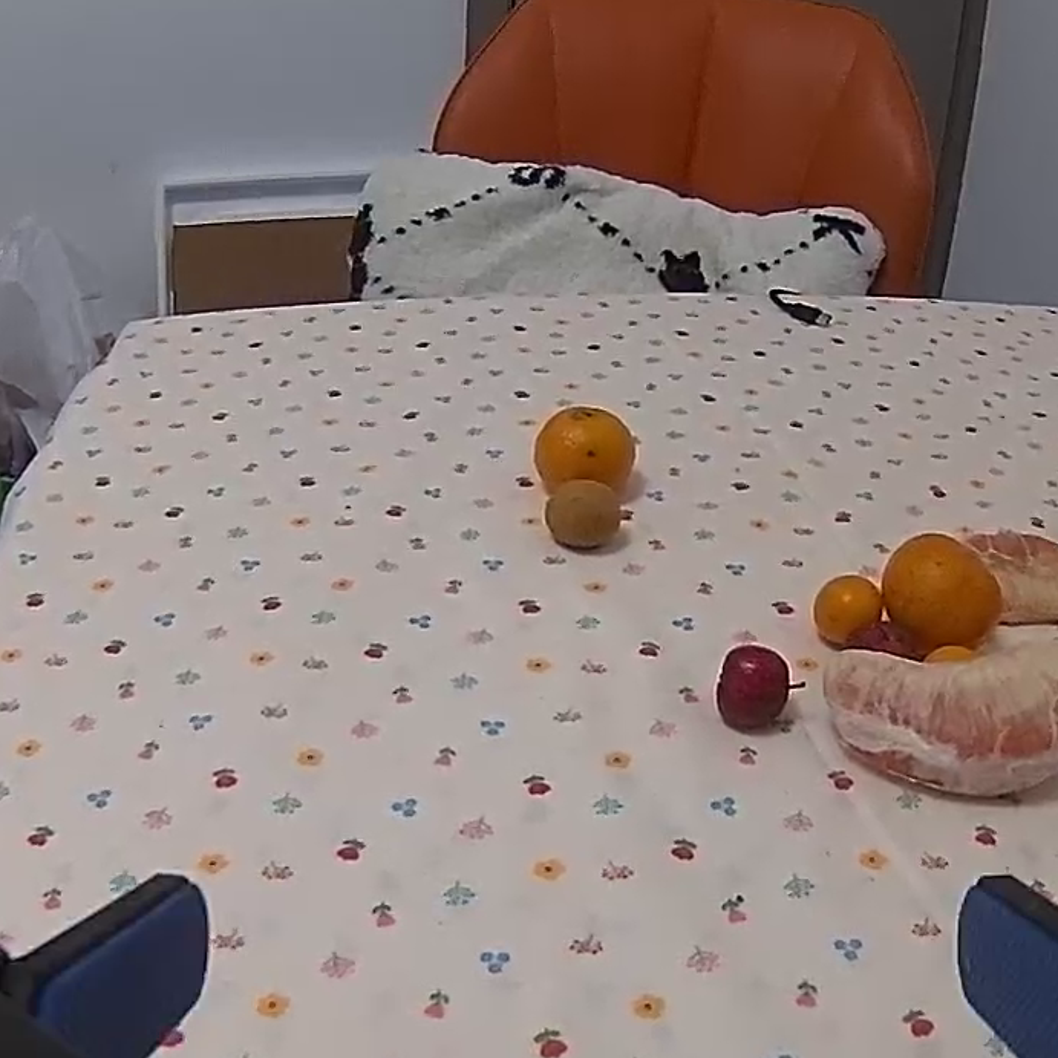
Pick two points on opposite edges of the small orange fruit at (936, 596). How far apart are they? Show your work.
True size ≈ 3.3 cm
Edge pixels: (906, 629), (977, 554)
Size in the image = √((977 - 906)² + (629 - 554)²) = 103 px
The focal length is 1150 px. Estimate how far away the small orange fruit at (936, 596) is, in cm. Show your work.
Depth = focal length · true size / size in the image = 1150 · 3.3 / 103 = 36.8 cm
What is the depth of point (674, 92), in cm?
98.7
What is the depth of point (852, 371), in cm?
55.9
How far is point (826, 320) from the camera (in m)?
0.61
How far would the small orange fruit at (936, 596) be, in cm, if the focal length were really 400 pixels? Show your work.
Depth = focal length · true size / size in the image = 400 · 3.3 / 103 = 12.8 cm
